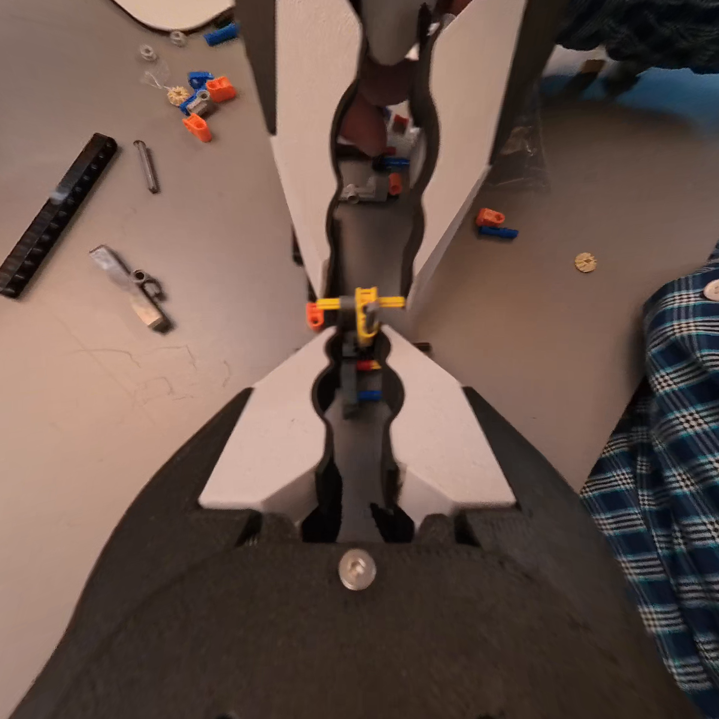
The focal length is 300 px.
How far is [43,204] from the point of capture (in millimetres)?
163

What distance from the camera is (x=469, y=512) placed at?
2.42 inches

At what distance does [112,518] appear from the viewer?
13.6cm

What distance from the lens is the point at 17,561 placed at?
0.423 feet

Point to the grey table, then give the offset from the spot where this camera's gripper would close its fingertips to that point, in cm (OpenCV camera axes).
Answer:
(117, 389), offset (-11.9, 3.0, -0.4)

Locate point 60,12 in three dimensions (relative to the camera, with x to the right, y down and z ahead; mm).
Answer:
(-188, -218, 190)

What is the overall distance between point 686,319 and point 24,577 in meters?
0.316

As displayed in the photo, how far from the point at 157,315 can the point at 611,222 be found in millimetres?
285

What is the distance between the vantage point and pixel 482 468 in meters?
0.069

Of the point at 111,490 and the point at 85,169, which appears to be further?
the point at 85,169

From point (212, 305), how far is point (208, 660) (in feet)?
0.500

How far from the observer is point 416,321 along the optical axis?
6.83 inches

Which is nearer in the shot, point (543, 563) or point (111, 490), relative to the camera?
point (543, 563)

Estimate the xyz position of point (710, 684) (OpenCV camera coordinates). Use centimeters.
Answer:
(15.5, 14.3, 13.3)

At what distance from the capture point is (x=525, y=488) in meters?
0.065

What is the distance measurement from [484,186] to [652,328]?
0.417ft

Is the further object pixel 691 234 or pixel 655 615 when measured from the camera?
pixel 691 234

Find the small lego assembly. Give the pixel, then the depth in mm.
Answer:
[360,319], 124 mm

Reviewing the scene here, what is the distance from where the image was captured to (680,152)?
22.5cm
